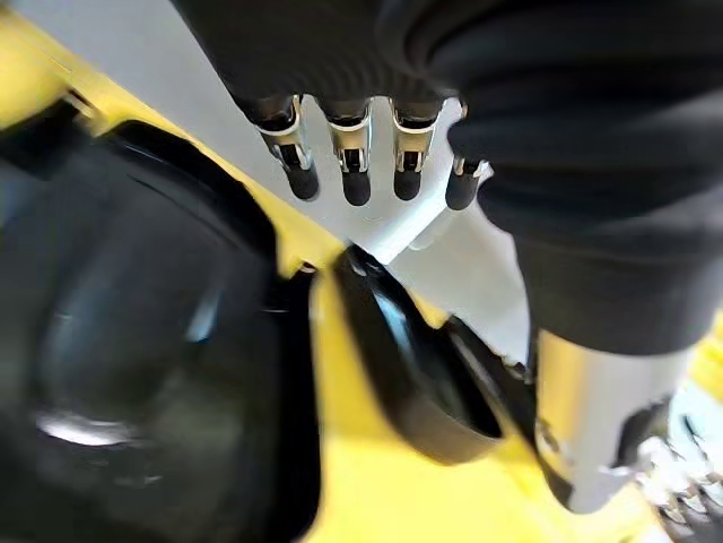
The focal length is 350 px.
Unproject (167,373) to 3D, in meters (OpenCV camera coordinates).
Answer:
(-0.104, 0.042, 0.183)

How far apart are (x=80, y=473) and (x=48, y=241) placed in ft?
0.408

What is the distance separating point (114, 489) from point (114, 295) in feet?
0.339

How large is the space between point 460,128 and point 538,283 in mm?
33

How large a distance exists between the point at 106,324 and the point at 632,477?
22.0 cm

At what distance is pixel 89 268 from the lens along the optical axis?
7.63 inches

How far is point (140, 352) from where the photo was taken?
18.2cm

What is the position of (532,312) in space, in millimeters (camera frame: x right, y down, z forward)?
(35, 5, 76)

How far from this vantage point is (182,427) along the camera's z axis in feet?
0.549

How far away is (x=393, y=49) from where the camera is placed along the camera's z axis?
63 mm

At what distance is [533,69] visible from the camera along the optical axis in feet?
0.164

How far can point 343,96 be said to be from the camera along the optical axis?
0.084 m

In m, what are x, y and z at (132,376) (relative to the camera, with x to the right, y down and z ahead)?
(-0.114, 0.041, 0.171)

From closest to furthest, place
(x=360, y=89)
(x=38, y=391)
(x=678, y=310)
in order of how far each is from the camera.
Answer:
(x=678, y=310), (x=360, y=89), (x=38, y=391)

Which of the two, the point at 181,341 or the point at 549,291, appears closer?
the point at 549,291

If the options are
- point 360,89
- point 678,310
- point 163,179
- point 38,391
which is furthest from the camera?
point 163,179

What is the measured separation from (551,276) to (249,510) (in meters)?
0.160

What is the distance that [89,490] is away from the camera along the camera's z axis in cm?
12.9

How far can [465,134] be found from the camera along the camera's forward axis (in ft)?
0.208

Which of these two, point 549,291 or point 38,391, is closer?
point 549,291

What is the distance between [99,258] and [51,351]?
0.216 ft

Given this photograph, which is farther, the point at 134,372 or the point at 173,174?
the point at 173,174

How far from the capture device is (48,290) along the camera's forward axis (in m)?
0.171
